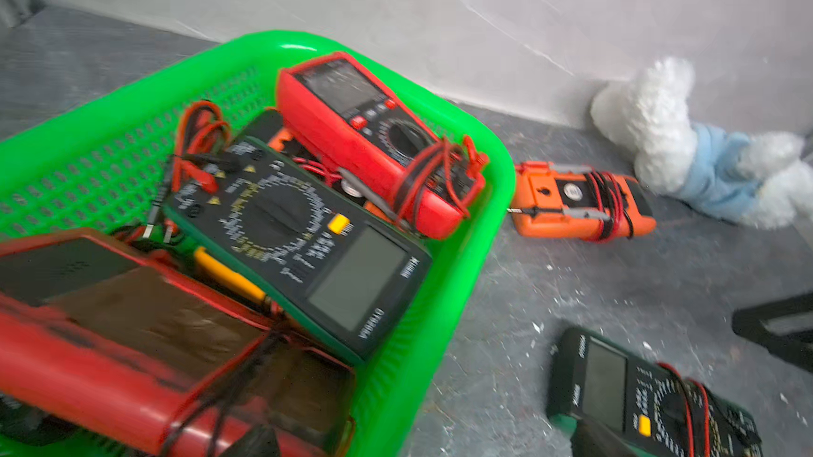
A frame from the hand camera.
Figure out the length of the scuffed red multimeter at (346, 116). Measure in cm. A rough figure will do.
17 centimetres.
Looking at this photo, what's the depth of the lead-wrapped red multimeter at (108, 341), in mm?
137 millimetres.
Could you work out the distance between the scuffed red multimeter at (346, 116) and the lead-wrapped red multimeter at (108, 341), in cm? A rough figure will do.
19 centimetres.
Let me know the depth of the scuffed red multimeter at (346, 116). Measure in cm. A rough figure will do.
24 centimetres.
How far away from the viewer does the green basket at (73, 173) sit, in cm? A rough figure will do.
20 centimetres.
